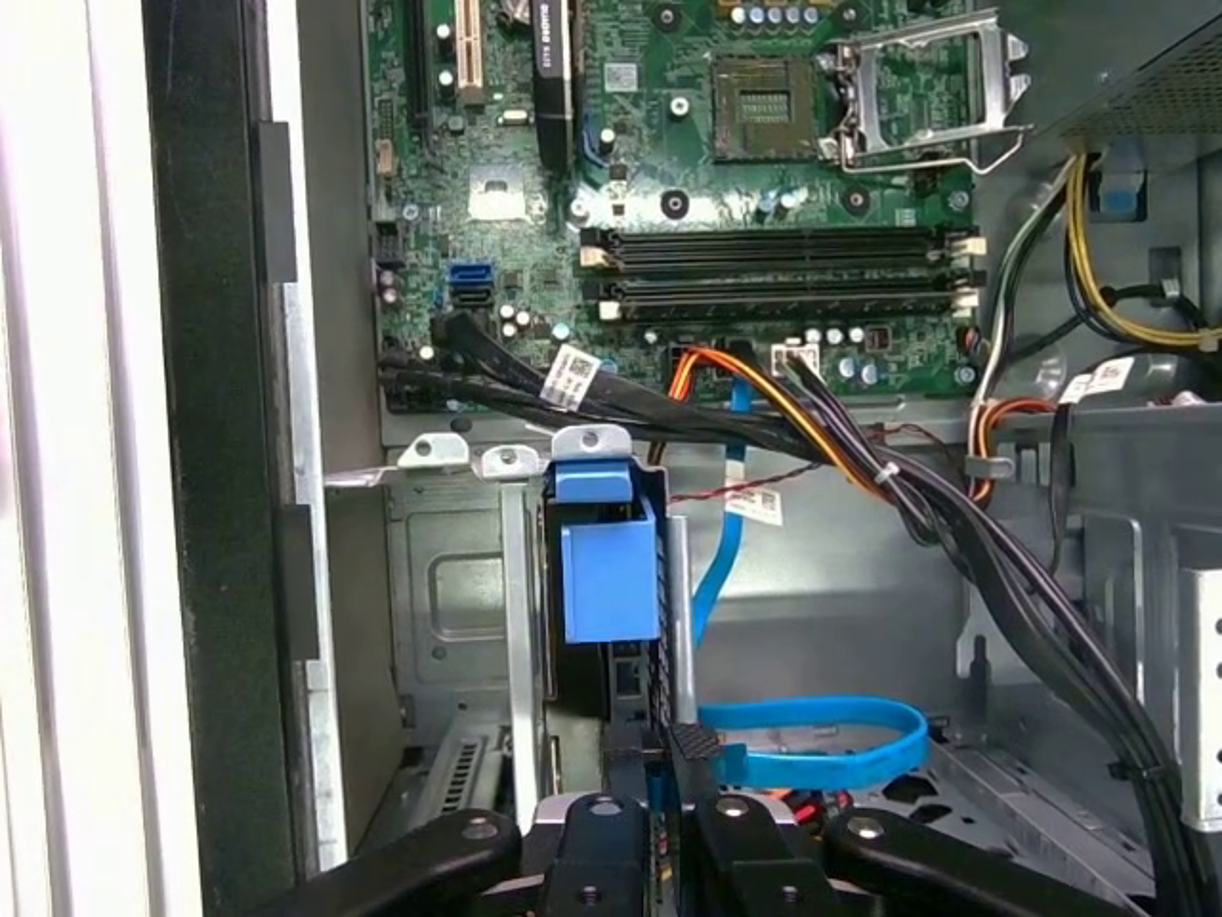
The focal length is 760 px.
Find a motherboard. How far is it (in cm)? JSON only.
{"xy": [613, 180], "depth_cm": 30.7}
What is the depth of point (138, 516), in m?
0.319
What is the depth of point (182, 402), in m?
0.146
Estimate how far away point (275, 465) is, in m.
0.151
